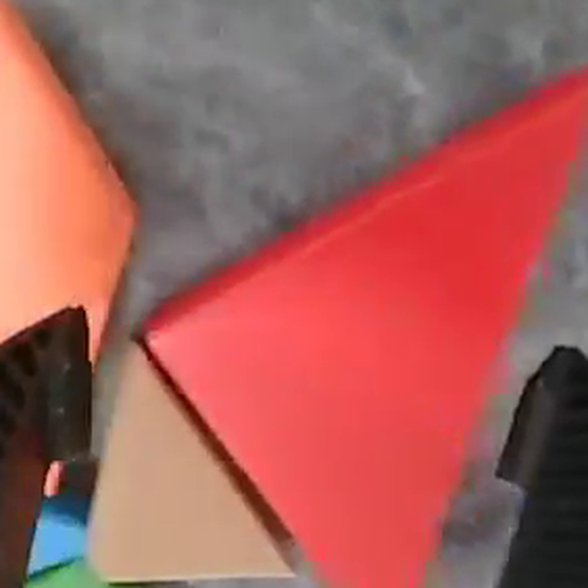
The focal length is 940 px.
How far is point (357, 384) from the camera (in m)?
0.139
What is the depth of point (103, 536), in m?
0.148
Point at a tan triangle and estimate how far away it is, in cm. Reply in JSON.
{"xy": [176, 499], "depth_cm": 14.8}
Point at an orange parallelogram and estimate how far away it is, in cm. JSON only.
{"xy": [23, 217], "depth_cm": 13.2}
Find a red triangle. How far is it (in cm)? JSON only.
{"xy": [374, 309], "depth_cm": 13.5}
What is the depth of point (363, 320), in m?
0.136
